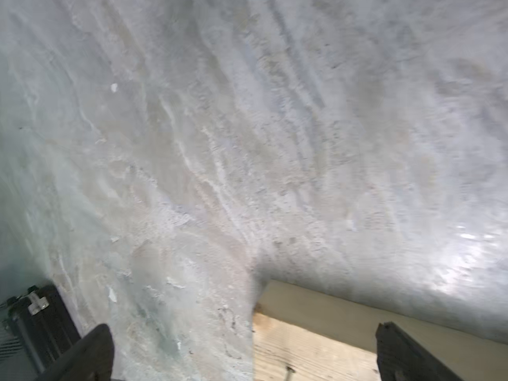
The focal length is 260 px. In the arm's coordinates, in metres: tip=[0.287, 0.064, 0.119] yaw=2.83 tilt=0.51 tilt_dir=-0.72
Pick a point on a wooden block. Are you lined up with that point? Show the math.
Wooden block: pixel (312, 329)
Going straight down, the gripper lands at: (315, 221)
Gap right in the image ~ 0.011 m
Gap up in the image ~ -0.060 m
Image right, in the arm's axes = (cos(yaw), sin(yaw)) = (cos(2.83), sin(2.83)) = (-0.952, 0.307)
Image up, in the arm's axes = (-sin(yaw), cos(yaw)) = (-0.307, -0.952)
Move = gap right * image right + gap up * image up = 0.011 * (-0.952, 0.307) + (-0.060) * (-0.307, -0.952) = (0.008, 0.060) m
Target = tip + move = (0.287, 0.064) + (0.008, 0.060) = (0.295, 0.124) m
Distance to move = sqrt(0.008**2 + 0.060**2) = 0.061 m
Lined up (within 0.02 m)? 0.061 >= 0.02, so no
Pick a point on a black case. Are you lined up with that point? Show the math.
Black case: pixel (25, 331)
Going straight down, the gripper lands at: (315, 221)
Gap right in the image ~ -0.380 m
Gap up in the image ~ -0.209 m
Image right, in the arm's axes = (cos(yaw), sin(yaw)) = (cos(2.83), sin(2.83)) = (-0.952, 0.307)
Image up, in the arm's axes = (-sin(yaw), cos(yaw)) = (-0.307, -0.952)
Move = gap right * image right + gap up * image up = -0.380 * (-0.952, 0.307) + (-0.209) * (-0.307, -0.952) = (0.426, 0.082) m
Target = tip + move = (0.287, 0.064) + (0.426, 0.082) = (0.713, 0.146) m
Distance to move = sqrt(0.426**2 + 0.082**2) = 0.434 m
Lined up (within 0.02 m)? 0.434 >= 0.02, so no
